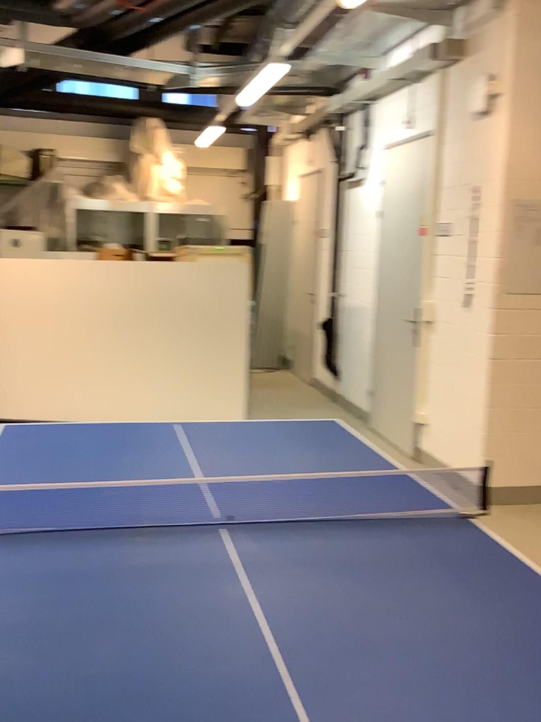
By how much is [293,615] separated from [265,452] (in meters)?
1.30

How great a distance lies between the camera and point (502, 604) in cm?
189

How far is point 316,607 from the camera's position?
6.01ft

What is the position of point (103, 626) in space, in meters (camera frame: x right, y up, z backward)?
(-0.34, -0.55, -1.69)

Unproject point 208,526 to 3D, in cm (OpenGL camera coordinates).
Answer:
(-17, -45, -226)

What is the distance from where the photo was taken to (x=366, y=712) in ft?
4.71

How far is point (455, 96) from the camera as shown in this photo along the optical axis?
493 centimetres

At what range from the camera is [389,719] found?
1.42 m

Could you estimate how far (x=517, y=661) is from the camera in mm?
1634

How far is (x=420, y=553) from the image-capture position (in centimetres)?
217

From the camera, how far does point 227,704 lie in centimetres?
144

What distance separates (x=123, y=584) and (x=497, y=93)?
3.91m

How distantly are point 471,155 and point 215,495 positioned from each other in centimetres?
327

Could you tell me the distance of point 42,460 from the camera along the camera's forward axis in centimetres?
283

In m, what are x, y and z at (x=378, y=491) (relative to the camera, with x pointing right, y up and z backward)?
(0.32, -0.39, -2.46)
